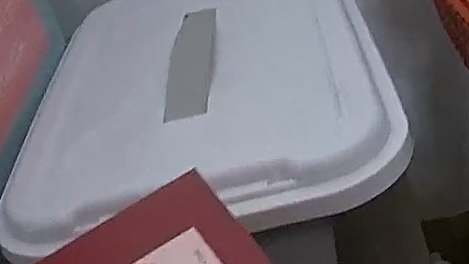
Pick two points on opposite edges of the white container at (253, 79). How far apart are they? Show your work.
Real size ≈ 19.3 cm
Edge pixels: (22, 148), (388, 74)
Size in the image = √((388 - 22)² + (148 - 74)²) = 373 px
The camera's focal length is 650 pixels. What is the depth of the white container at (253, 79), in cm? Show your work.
Distance from the camera = focal length · real size / size in the image = 650 · 19.3 / 373 = 33.6 cm
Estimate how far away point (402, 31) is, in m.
0.574
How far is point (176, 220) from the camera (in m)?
0.215
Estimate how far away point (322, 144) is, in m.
0.264
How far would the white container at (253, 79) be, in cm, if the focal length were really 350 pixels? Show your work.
Distance from the camera = focal length · real size / size in the image = 350 · 19.3 / 373 = 18.1 cm
